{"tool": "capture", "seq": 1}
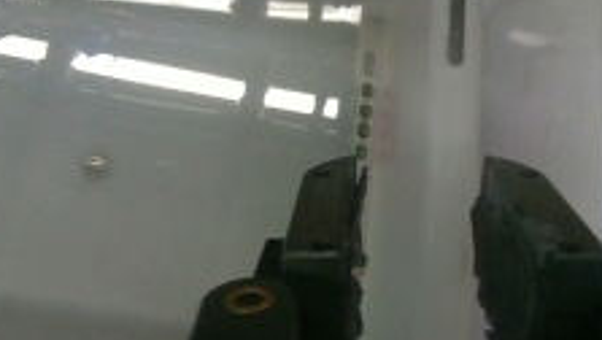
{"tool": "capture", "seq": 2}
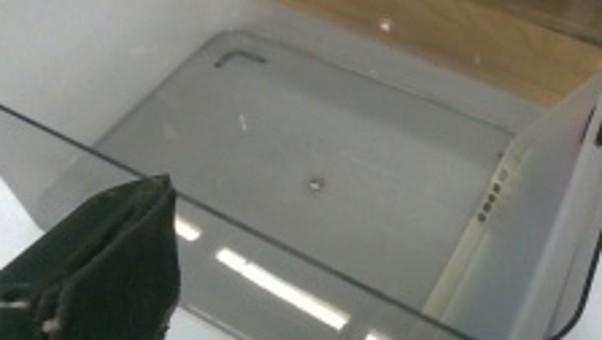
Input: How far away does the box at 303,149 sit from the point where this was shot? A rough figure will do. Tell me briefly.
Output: Maybe 30 cm.
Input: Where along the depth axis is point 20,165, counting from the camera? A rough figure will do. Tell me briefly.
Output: Maybe 22 cm.
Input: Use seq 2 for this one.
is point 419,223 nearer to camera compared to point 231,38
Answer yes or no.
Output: yes
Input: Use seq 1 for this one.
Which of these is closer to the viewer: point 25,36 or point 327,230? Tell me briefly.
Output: Point 327,230 is nearer.
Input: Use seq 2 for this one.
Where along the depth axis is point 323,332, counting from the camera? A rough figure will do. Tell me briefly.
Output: I'd estimate 18 cm.
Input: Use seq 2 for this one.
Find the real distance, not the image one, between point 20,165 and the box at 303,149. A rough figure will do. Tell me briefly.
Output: About 13 cm.
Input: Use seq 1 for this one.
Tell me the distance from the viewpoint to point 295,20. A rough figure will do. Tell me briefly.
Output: Roughly 19 cm from the viewpoint.
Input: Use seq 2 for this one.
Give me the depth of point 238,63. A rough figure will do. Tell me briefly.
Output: It's roughly 34 cm from the lens.
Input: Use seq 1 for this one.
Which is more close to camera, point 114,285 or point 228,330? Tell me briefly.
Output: point 228,330
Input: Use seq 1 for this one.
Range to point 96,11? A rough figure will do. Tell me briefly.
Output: It's roughly 20 cm from the lens.
